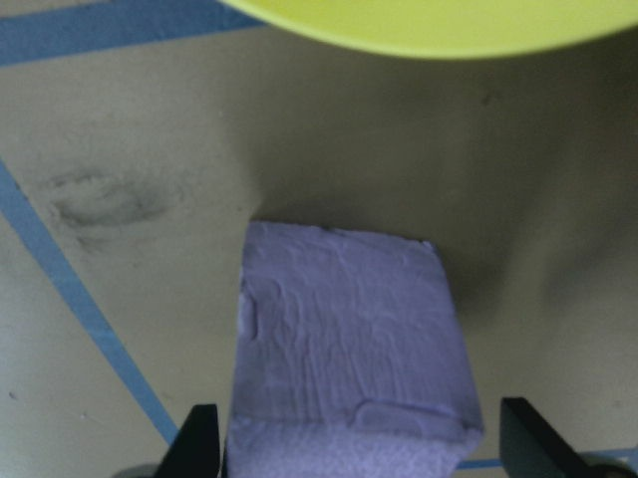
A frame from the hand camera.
**Question:** What's the depth of the block near column 349, row 345 in this frame (meters)? Answer in a sentence. It may not be in the frame, in which case answer absent.
**Answer:** The estimated depth of the block near column 349, row 345 from the camera is 0.111 metres.

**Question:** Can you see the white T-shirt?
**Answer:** No.

